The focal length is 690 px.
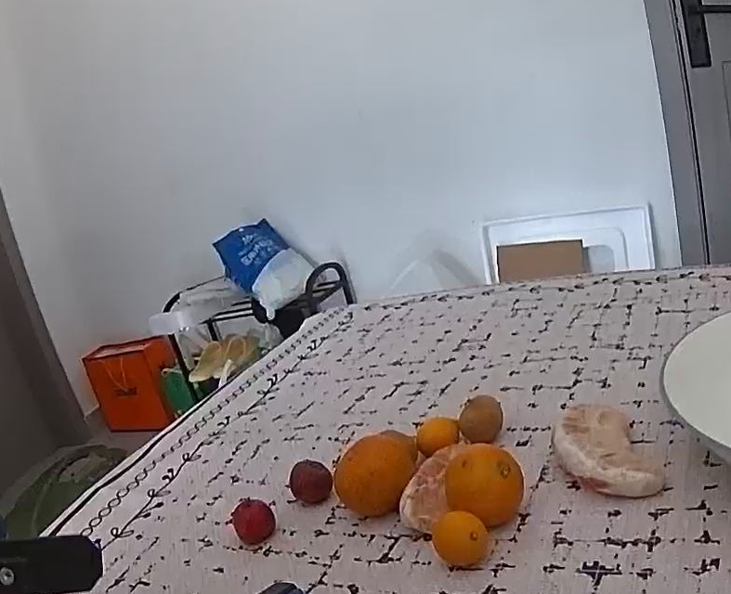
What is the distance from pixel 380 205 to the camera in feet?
6.808

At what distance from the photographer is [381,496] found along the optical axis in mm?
341

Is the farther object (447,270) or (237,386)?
(447,270)

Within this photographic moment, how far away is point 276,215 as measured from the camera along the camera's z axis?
2249 mm

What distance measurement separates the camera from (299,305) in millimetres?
2139

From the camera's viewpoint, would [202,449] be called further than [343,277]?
No

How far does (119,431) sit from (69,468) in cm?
28.0

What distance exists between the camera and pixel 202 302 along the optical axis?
2.245 meters

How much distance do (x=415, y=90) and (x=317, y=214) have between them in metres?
0.508

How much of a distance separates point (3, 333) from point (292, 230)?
1.374m

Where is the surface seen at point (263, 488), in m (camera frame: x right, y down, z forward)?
(-0.066, 0.115, 0.415)

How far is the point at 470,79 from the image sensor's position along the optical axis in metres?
1.827

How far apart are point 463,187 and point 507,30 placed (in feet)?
1.518

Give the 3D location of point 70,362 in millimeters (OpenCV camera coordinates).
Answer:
(-1286, 225, 2800)

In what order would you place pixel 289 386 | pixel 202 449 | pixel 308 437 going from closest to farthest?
pixel 308 437
pixel 202 449
pixel 289 386

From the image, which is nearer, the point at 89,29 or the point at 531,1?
the point at 531,1

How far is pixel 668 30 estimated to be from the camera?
153.6 centimetres

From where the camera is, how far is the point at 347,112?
202.2 centimetres

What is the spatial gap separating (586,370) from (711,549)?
0.632ft

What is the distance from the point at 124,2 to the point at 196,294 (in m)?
1.099

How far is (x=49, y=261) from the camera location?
273.9 cm

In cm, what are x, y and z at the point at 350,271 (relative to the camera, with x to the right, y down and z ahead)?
(-4.8, -8.1, 219.3)

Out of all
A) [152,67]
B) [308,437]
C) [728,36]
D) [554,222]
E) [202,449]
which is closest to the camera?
[308,437]
